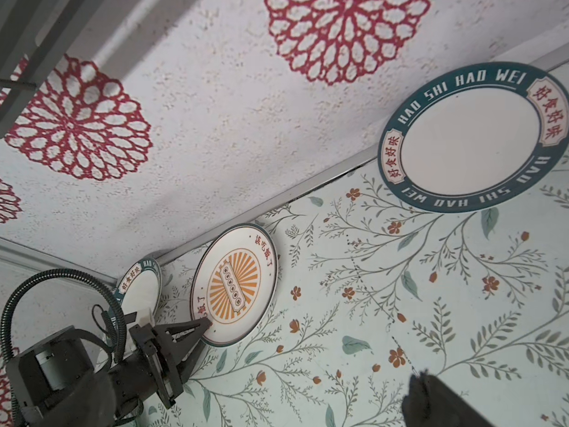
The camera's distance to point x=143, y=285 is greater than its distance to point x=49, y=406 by 12.6 inches.
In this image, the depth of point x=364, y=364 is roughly 12.9 inches.
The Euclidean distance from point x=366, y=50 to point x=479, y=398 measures 13.5 inches.
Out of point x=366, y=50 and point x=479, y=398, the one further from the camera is point x=366, y=50.
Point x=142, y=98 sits 15.2 inches from the camera.
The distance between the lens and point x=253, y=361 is 16.0 inches.
